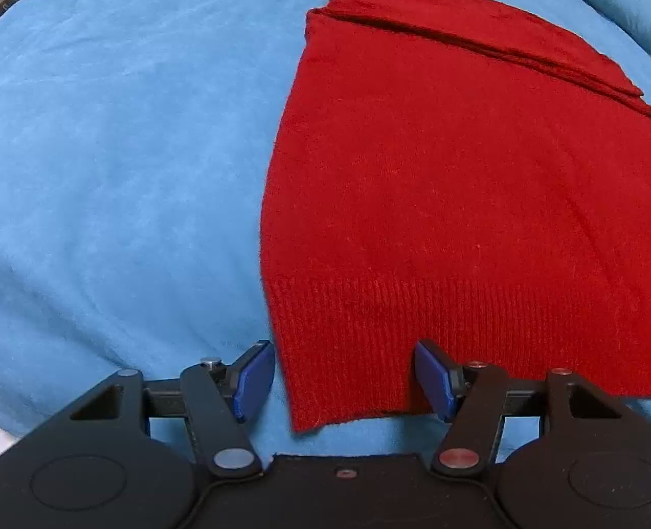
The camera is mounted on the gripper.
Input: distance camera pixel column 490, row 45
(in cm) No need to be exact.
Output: 30
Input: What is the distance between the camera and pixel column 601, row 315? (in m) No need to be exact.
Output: 0.17
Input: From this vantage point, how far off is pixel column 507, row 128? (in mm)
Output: 241
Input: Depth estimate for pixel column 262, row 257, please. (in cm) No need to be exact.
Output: 17
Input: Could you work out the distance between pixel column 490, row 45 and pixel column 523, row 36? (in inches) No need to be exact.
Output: 4
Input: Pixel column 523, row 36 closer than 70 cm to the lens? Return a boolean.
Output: true
